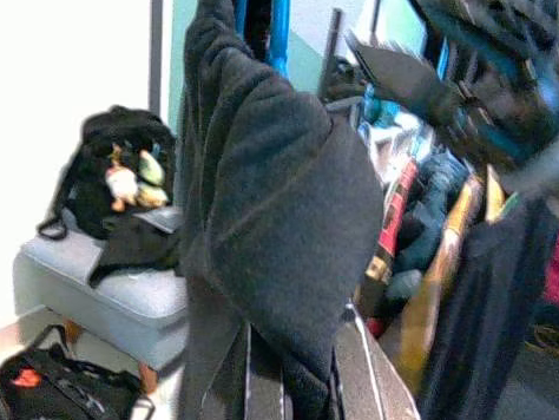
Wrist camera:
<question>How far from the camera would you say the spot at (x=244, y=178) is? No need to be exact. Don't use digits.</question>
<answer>eight centimetres</answer>
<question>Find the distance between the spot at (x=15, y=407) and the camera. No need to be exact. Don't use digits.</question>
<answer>one hundred centimetres</answer>
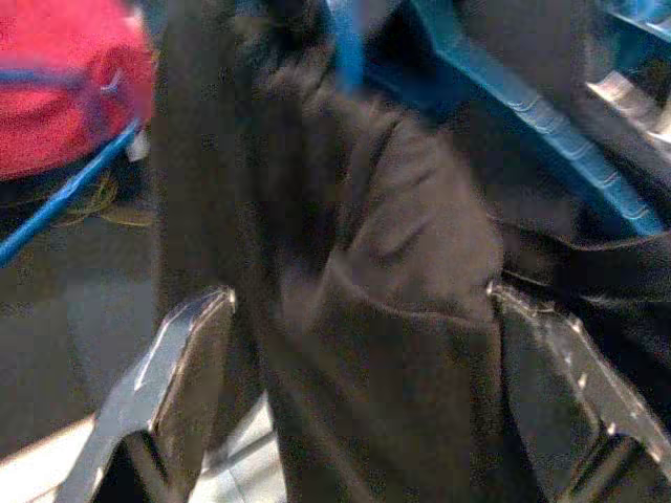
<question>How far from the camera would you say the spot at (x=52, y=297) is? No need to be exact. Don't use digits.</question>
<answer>ninety-three centimetres</answer>
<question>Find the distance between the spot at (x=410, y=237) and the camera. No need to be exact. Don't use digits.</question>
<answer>ten centimetres</answer>
